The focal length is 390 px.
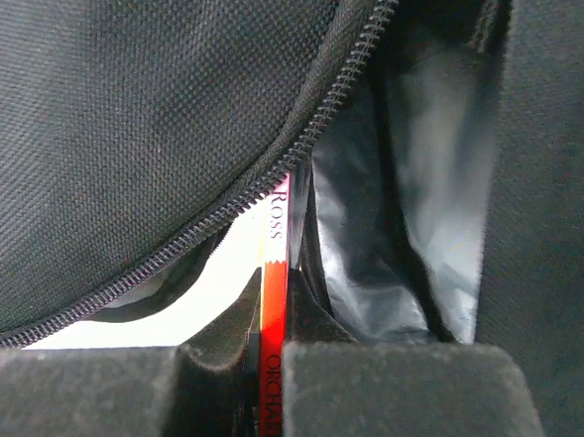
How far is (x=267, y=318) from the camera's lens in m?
0.090

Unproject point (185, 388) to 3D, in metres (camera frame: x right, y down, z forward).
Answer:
(-0.011, 0.018, 0.040)

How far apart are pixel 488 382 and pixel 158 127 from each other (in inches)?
3.48

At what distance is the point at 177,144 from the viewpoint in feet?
0.319

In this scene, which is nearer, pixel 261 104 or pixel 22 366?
pixel 22 366

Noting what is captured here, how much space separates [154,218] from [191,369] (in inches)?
2.79

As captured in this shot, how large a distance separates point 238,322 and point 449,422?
6.6 cm

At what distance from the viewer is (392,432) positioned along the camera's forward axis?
28mm

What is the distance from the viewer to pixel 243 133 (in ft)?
0.318

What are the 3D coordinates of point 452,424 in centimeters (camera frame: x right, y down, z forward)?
(1.2, 1.5, 2.8)

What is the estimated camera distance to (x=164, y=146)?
97 mm

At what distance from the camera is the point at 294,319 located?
0.091 metres

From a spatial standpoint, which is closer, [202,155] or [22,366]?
[22,366]

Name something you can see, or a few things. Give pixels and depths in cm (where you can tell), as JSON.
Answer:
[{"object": "student bag", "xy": [127, 131]}, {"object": "thin red-spined book", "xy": [274, 279], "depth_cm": 9.5}]

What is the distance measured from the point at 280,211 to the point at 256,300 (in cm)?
2.6

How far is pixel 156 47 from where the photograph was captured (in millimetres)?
88

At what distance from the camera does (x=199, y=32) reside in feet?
0.282
